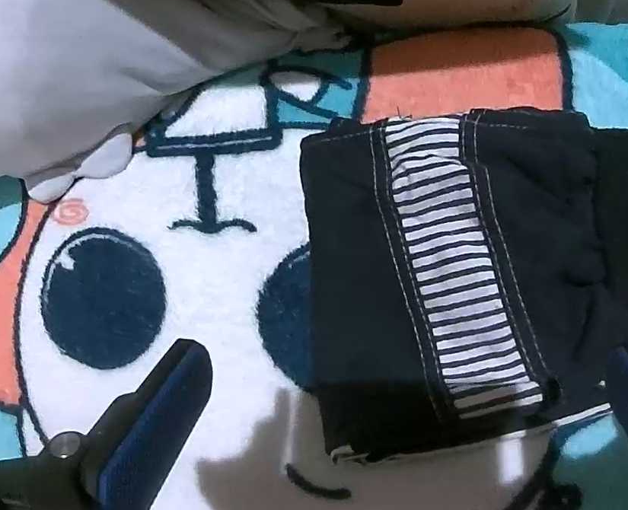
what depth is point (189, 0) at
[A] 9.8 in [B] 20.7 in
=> A
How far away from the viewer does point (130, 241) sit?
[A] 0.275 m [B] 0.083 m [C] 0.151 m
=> A
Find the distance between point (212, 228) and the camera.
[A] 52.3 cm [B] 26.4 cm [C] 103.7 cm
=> B
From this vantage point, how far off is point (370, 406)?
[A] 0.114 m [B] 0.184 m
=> B
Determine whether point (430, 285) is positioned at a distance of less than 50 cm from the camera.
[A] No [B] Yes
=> B
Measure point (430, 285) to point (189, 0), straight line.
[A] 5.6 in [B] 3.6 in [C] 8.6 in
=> C
